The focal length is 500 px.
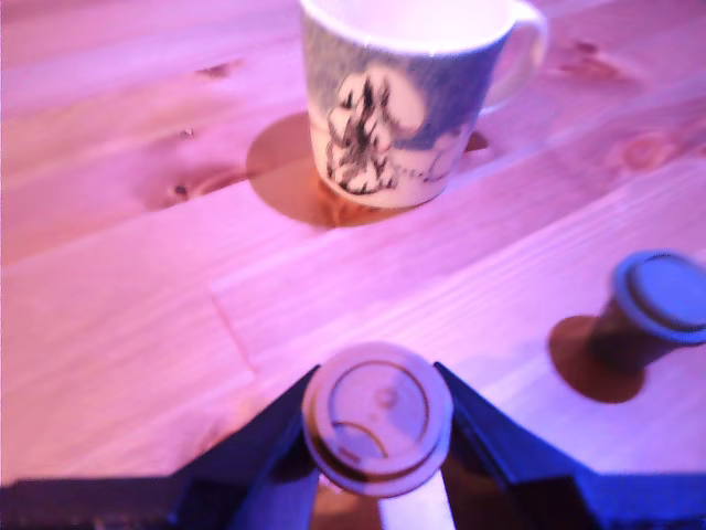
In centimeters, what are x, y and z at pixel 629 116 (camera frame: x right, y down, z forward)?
(15.8, -8.9, 29.0)

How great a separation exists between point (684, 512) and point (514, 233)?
0.185 metres

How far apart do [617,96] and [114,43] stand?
301 millimetres

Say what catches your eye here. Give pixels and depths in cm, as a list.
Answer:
- wood table [121,310]: 19.1 cm
- brown pod [377,416]: 9.6 cm

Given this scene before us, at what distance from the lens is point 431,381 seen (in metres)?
0.101

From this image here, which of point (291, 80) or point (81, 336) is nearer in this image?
point (81, 336)

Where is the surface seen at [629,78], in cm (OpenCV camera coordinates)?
(17.1, -11.9, 31.4)

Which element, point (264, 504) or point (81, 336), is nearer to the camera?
point (264, 504)

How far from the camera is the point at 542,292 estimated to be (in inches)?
8.31

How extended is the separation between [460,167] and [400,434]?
186mm

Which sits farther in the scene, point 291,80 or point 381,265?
point 291,80

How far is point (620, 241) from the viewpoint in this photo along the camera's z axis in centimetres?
23.1

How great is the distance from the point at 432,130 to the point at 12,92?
0.226 m

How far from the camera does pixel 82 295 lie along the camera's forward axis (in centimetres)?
19.4

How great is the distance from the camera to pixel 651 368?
193 millimetres

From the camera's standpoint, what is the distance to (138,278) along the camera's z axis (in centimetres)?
20.0

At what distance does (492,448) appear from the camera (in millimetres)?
83

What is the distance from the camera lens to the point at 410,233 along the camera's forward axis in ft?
0.739
